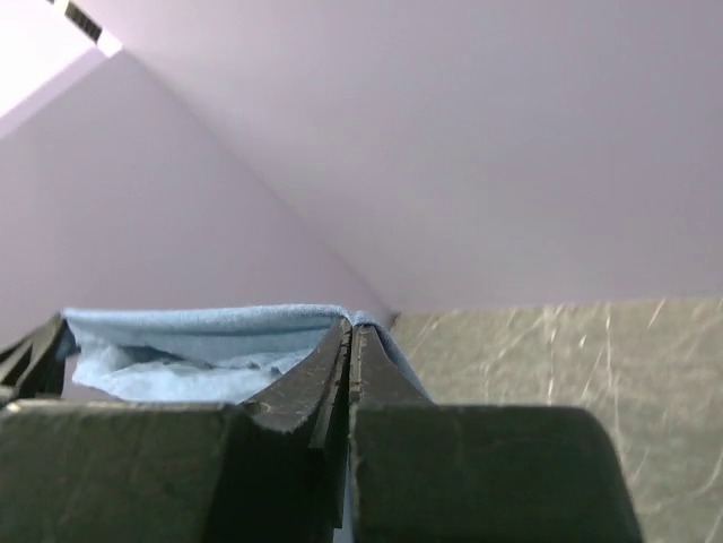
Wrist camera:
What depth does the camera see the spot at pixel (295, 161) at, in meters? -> 0.913
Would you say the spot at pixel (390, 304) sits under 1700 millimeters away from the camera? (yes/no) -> Yes.
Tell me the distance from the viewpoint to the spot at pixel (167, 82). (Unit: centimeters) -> 88.9
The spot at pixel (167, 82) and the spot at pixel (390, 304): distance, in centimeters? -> 74.7
